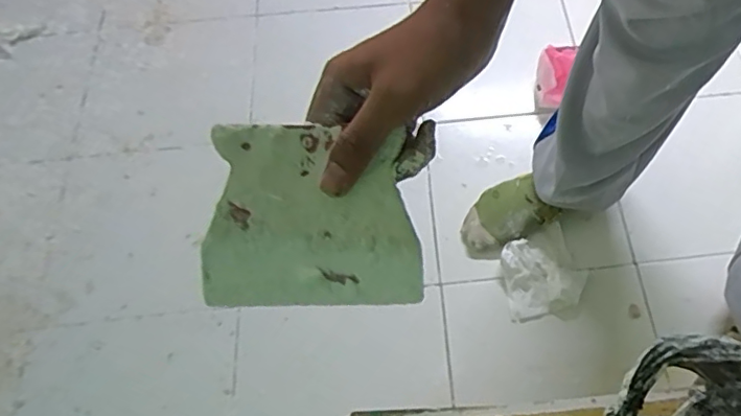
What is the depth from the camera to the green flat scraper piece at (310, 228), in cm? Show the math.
Edge pixels: (200, 248), (422, 249)
Physical size across the view ~ 12.5 cm
Size in pixels = sqrt((422 - 200)**2 + (249 - 248)**2) = 222 px
Focal length ~ 600 px
Distance from the camera = focal length * physical size / size in pixels = 600 * 12.5 / 222 = 33.8 cm
